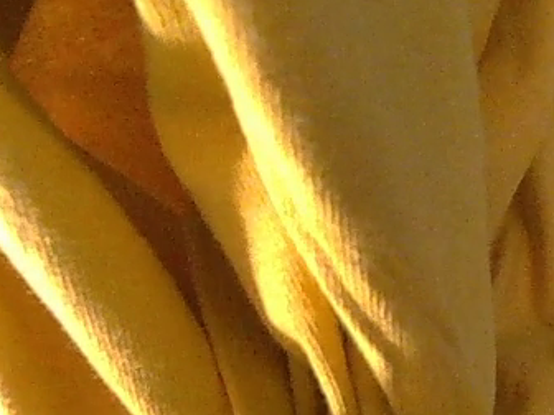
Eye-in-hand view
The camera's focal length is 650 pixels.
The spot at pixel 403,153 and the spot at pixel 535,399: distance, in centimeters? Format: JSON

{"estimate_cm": 8}

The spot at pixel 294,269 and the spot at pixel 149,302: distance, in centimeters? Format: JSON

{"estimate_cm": 2}

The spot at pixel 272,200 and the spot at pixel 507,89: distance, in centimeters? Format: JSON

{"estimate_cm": 7}

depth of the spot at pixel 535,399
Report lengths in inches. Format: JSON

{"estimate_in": 5}

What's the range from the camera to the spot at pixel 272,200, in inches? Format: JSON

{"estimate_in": 3}

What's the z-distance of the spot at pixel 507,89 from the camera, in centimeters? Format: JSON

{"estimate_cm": 13}

